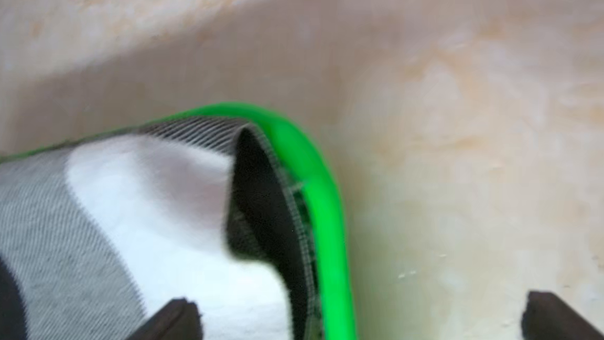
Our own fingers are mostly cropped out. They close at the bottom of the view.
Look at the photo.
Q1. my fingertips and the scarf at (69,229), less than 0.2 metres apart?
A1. yes

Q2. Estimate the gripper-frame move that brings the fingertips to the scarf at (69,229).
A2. 0.146 metres to the left, 0.037 metres down, 0.076 metres forward

